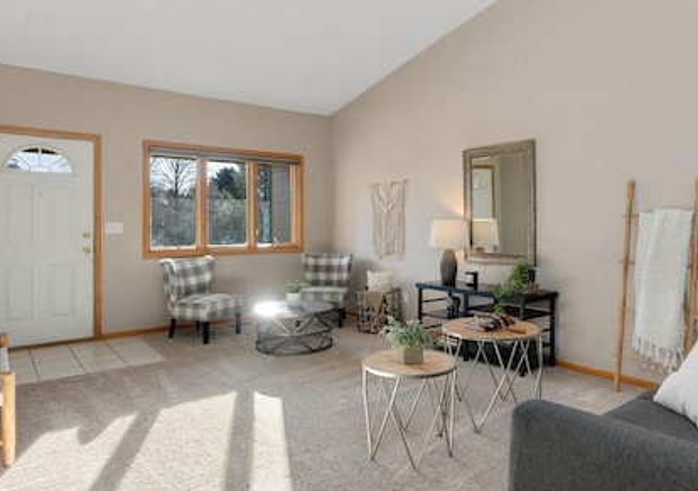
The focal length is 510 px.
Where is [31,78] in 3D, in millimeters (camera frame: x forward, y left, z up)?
(4767, 2865, 1515)

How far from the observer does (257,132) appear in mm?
6031

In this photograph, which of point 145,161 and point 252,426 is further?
point 145,161

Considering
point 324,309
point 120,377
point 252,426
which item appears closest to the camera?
point 252,426

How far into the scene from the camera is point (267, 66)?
5142mm

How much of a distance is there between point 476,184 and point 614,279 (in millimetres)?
1508

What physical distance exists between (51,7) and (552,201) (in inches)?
163

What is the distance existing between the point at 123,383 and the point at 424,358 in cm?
237

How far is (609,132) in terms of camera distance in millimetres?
3640

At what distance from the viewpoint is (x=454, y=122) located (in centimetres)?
487

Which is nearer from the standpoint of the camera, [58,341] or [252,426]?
[252,426]

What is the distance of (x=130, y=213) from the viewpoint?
5.32m

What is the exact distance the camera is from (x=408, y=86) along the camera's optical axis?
539cm

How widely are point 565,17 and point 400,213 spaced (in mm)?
2463

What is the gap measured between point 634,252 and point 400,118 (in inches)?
113

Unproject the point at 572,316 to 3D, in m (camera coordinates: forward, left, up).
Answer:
(3.94, -1.79, -0.56)

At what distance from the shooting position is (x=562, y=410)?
1.39 m

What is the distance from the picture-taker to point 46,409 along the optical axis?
129 inches

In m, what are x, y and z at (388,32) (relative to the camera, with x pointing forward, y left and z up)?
(4.75, -0.38, 2.01)

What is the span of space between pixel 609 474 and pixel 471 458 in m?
1.32

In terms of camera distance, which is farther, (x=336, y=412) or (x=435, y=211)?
(x=435, y=211)

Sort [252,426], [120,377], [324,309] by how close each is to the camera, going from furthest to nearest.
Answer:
[324,309], [120,377], [252,426]

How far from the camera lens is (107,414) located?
317cm
